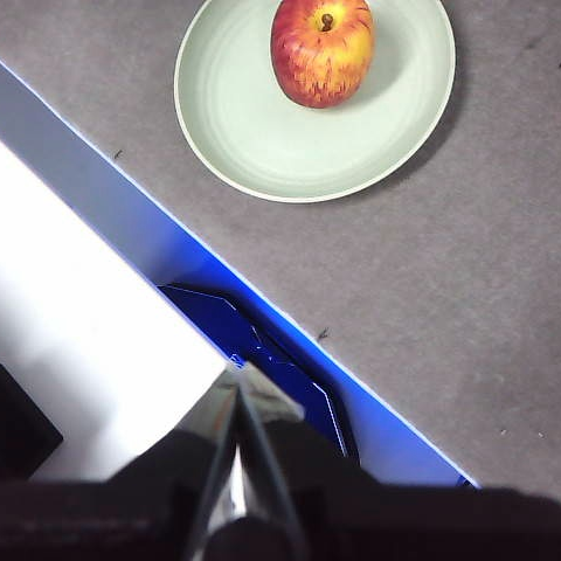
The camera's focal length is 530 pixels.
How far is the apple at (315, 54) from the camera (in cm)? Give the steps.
Actual size ≈ 6.6 cm
Edge pixels: (271, 54), (373, 54)
Size in the image = 373 − 271 = 102 px
Depth = focal length × actual size ÷ size in the image = 530 × 6.6 ÷ 102 = 34.3 cm
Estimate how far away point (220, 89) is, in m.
0.416
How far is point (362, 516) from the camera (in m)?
0.054
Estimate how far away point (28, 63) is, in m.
0.461
